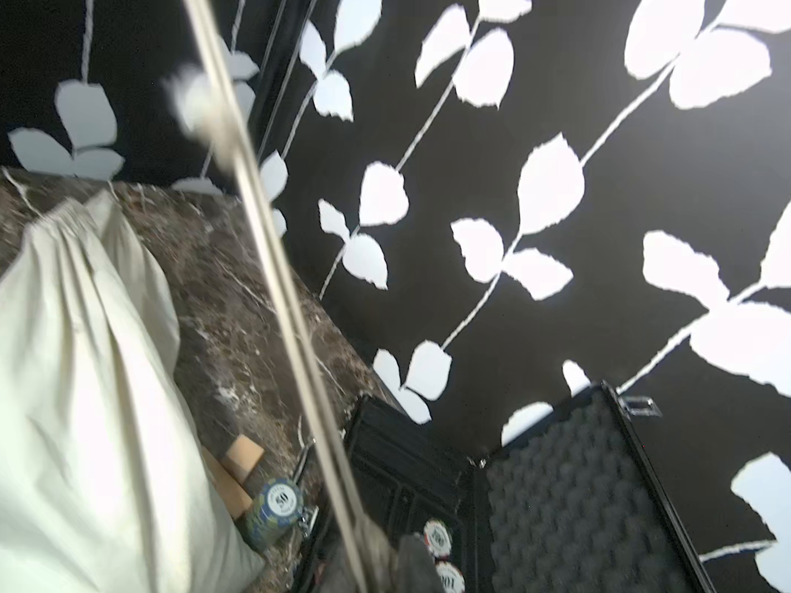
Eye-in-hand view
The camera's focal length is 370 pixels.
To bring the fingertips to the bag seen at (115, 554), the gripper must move 15.3 centimeters left, 11.3 centimeters down and 7.8 centimeters forward.
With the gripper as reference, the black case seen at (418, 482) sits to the right.
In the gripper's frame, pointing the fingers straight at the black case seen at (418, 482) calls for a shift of 5.6 centimeters right and 29.3 centimeters down.
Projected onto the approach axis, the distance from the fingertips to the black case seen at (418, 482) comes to 30.6 centimeters.
